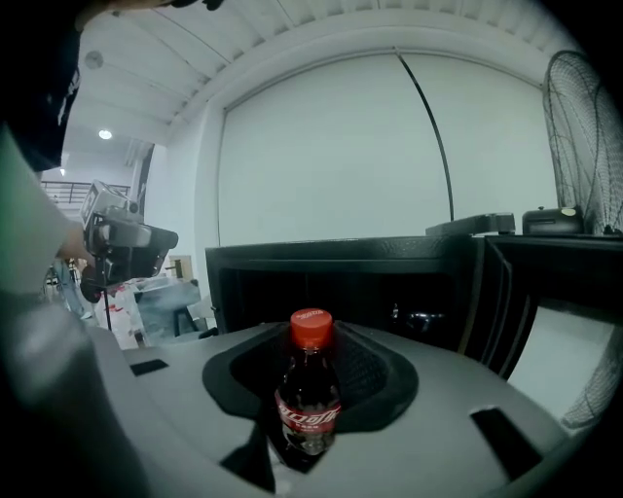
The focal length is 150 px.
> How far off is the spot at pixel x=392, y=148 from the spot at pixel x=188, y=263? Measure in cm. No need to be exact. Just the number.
171
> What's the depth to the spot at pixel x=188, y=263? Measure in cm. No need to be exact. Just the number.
106
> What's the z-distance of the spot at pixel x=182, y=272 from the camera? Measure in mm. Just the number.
1062
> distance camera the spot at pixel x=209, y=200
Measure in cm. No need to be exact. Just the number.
111
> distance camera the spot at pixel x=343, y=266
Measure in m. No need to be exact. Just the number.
0.14
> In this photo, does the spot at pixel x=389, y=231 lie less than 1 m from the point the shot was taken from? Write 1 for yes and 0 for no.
1
